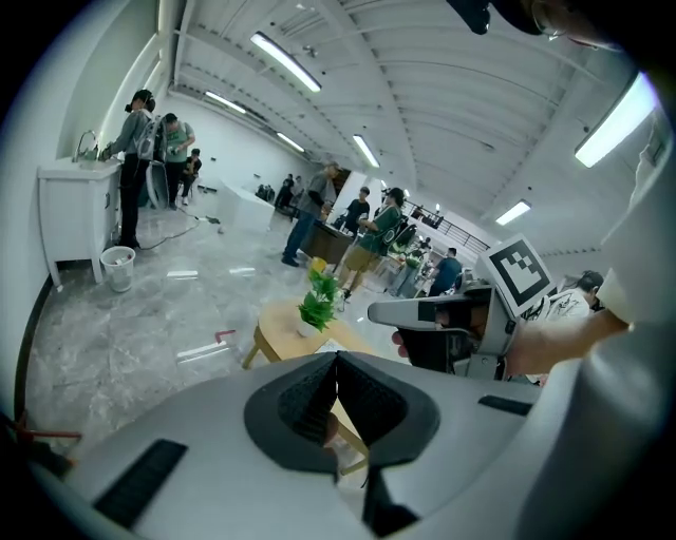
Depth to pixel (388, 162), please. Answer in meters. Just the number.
3.68
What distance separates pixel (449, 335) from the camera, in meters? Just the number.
0.15
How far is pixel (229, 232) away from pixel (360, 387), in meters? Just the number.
3.11
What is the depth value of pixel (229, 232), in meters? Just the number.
2.42
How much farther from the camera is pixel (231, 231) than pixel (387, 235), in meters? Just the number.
0.83
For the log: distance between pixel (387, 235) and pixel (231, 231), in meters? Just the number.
2.60
